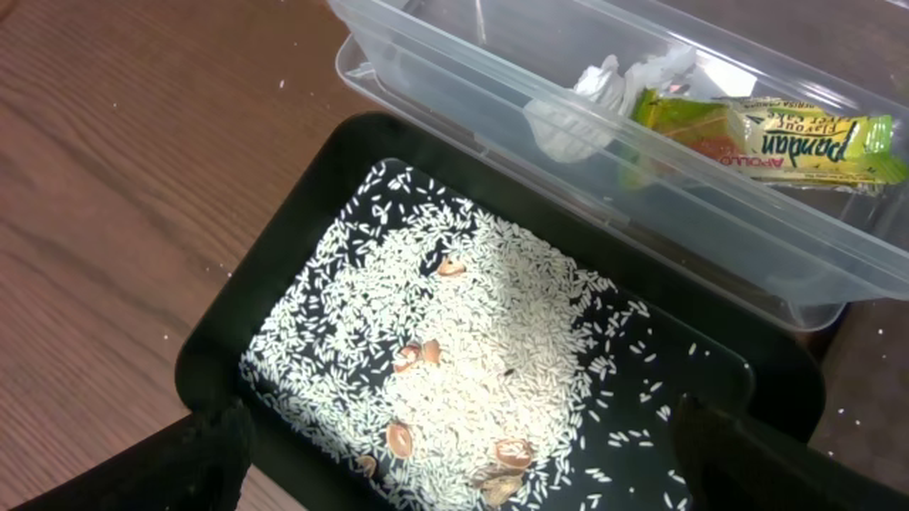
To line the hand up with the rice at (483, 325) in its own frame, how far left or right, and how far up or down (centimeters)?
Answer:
The in-plane displacement from the gripper axis to the rice at (483, 325) amounts to 1.5 cm right and 7.7 cm down.
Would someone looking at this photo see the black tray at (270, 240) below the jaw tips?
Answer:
No.
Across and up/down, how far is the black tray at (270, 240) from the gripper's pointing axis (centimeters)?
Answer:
Move the gripper 10.3 cm left and 3.2 cm down.
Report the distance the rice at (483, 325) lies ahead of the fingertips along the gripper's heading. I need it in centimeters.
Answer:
14.5 cm ahead.
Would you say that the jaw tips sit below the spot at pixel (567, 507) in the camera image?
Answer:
No.
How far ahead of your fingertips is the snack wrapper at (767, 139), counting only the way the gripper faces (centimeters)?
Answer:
About 18.2 cm along the axis.
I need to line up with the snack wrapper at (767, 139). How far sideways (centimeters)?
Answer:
Should be 16.9 cm right.
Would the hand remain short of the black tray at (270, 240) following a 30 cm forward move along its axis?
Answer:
No.
